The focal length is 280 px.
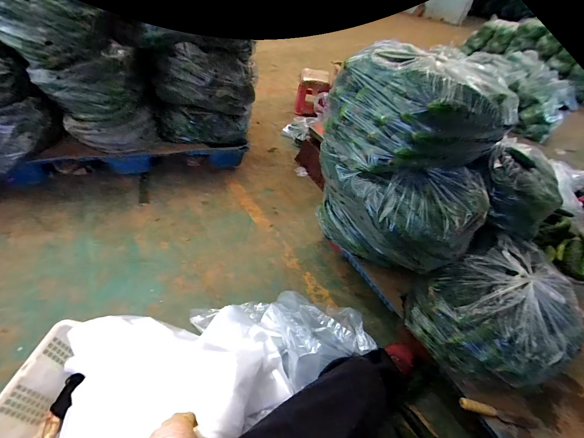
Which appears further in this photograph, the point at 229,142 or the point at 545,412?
the point at 229,142

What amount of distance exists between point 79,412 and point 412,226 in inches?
35.02

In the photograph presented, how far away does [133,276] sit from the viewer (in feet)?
3.401

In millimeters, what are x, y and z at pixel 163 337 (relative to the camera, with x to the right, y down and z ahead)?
(-334, 308, 730)

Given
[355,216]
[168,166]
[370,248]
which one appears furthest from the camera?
[168,166]

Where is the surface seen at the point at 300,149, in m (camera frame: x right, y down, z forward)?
(0.055, -0.458, 1.841)

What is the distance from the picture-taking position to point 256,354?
29.55 inches

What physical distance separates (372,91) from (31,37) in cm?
115.7

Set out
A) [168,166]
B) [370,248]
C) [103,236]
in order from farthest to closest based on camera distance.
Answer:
[168,166], [103,236], [370,248]

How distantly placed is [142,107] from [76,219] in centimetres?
56.6

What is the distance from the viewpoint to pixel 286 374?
771mm

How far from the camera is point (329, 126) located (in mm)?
791

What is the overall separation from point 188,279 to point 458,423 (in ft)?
3.182

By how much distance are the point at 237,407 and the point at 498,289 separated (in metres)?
0.741

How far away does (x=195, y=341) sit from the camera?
72.0 cm

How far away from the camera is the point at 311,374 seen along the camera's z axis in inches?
25.65

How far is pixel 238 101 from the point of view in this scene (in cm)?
135.9

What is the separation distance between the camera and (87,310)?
911mm

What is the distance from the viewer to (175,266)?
3.594 ft

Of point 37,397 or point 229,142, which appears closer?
point 37,397

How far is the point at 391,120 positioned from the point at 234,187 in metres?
1.079

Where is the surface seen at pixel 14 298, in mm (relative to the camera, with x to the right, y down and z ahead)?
(-934, 267, 943)

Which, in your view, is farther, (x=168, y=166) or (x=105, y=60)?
(x=168, y=166)
